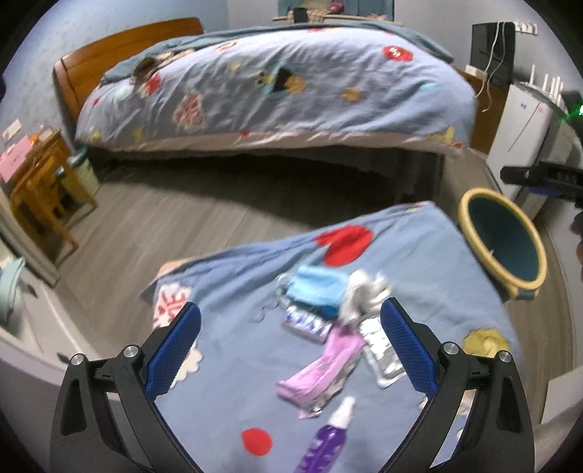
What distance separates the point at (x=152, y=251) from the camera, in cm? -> about 64.5 cm
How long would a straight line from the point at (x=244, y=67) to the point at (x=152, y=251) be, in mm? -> about 643 mm
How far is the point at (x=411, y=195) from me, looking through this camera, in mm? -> about 603 mm
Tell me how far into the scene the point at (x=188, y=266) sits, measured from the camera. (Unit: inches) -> about 12.1 in
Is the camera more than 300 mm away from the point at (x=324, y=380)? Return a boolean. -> false
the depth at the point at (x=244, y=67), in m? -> about 0.489 m
